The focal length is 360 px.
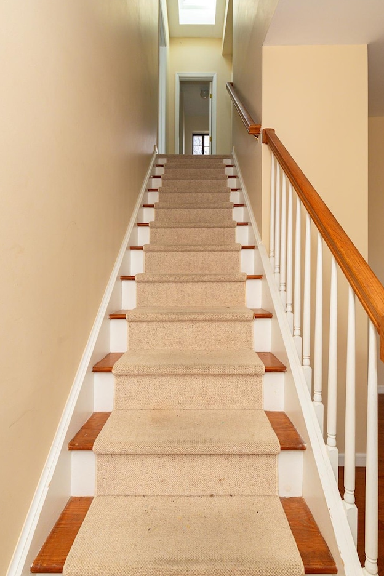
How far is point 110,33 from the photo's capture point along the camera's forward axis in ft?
6.04

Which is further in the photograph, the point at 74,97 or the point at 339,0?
the point at 339,0

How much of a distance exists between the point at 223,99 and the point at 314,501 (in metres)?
6.09

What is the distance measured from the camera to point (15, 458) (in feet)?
3.07

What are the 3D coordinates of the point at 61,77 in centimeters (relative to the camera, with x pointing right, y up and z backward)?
(-44, 71, -119)

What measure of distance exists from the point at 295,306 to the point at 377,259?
216cm

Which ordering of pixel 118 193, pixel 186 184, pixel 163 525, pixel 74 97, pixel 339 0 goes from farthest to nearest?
1. pixel 186 184
2. pixel 118 193
3. pixel 339 0
4. pixel 74 97
5. pixel 163 525

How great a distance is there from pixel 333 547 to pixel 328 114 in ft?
6.67

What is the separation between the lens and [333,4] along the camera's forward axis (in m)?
1.63

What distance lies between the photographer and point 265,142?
1978 millimetres

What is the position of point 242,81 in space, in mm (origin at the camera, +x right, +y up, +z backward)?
(427, 1736, -2999)

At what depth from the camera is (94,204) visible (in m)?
1.60

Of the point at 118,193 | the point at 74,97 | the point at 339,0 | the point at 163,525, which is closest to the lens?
the point at 163,525

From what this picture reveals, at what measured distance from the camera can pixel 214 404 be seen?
150 centimetres

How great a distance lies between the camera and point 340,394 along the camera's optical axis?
6.37 feet

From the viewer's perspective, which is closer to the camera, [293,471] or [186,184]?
[293,471]

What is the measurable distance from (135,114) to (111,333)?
1.75m

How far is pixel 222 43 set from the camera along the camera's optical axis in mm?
5770

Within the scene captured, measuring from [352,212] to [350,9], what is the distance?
96 centimetres

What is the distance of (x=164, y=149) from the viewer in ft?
17.8

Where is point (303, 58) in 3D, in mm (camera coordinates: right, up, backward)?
(625, 1294, -2010)

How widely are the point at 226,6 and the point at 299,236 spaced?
206 inches

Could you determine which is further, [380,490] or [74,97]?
[380,490]
